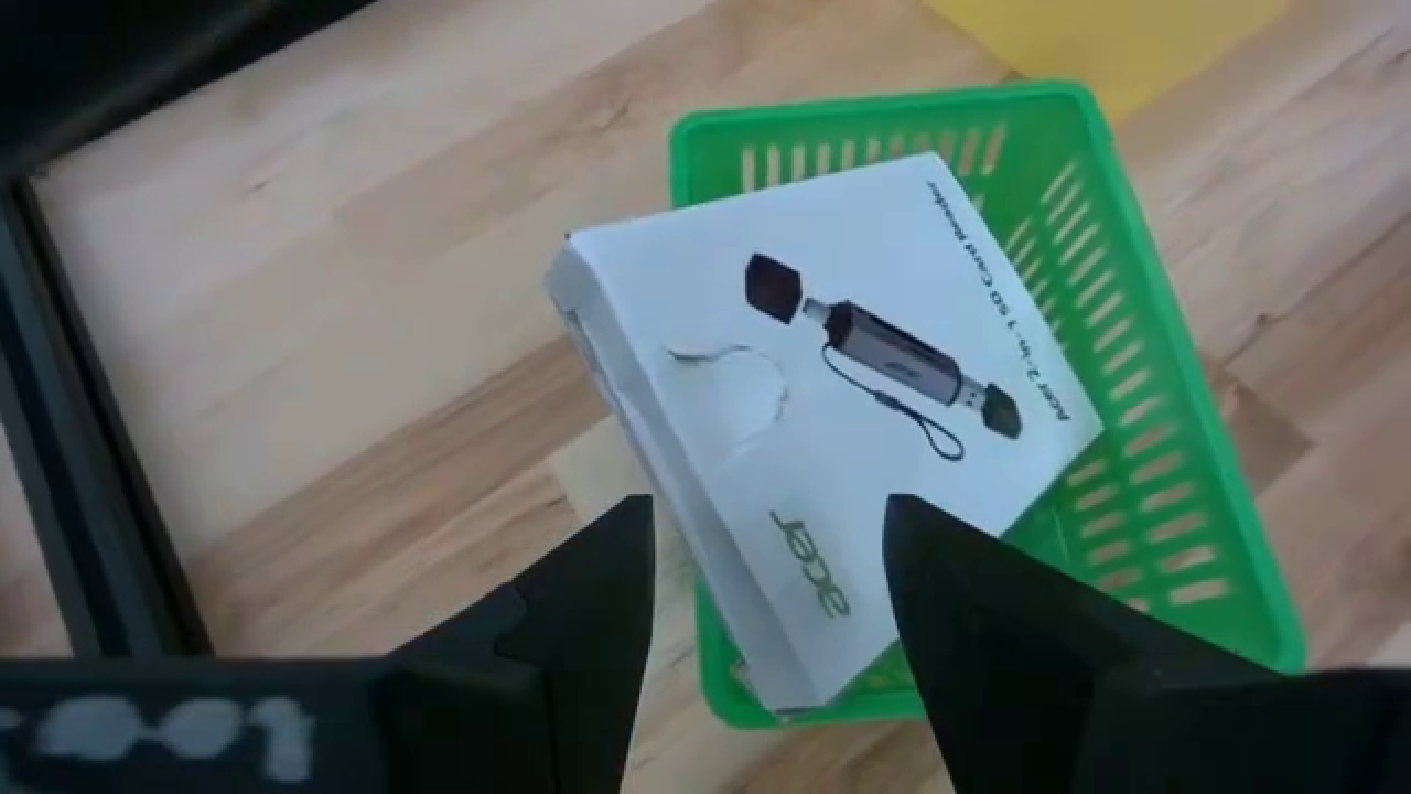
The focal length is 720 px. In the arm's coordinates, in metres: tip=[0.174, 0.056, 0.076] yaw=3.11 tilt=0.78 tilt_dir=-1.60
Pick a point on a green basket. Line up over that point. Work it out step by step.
Green basket: at (1147, 530)
Going straight down, the gripper lands at: (772, 540)
Error right in the picture ≈ 0.092 m
Error up in the picture ≈ 0.014 m
Picture right, in the arm's axes = (cos(yaw), sin(yaw)) = (cos(3.11), sin(3.11)) = (-1.000, 0.032)
Picture up, in the arm's axes = (-sin(yaw), cos(yaw)) = (-0.032, -1.000)
Move = error right × picture right + error up × picture up = 0.092 × (-1.000, 0.032) + 0.014 × (-0.032, -1.000) = (-0.092, -0.011) m
Target = tip + move = (0.174, 0.056) + (-0.092, -0.011) = (0.082, 0.045) m
Distance to move = √((-0.092)² + (-0.011)²) = 0.093 m
Lined up before moving (within 0.02 m)? 0.093 ≥ 0.02, so no
